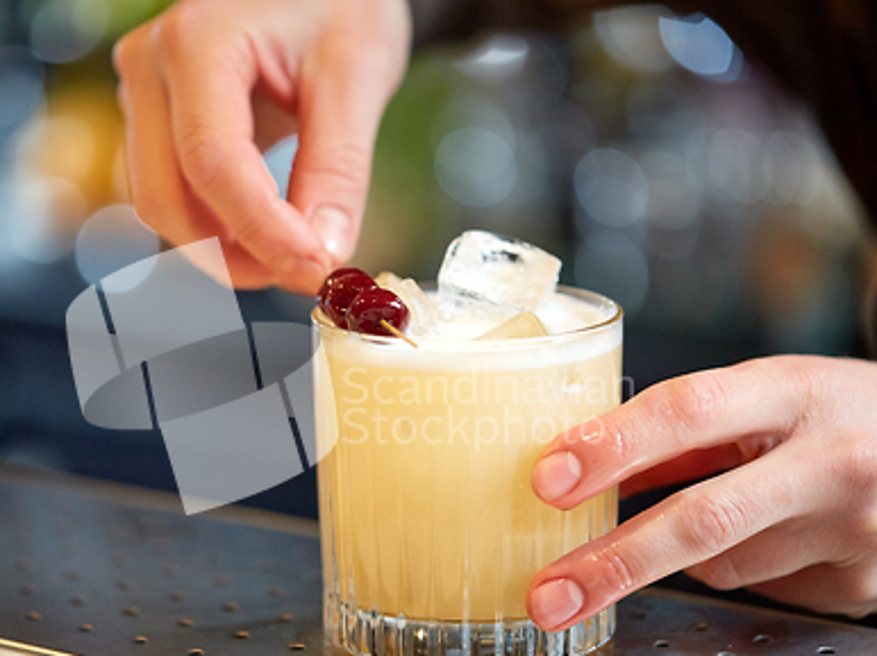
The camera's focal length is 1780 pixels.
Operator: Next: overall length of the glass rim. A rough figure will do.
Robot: Maybe 0.08 m.
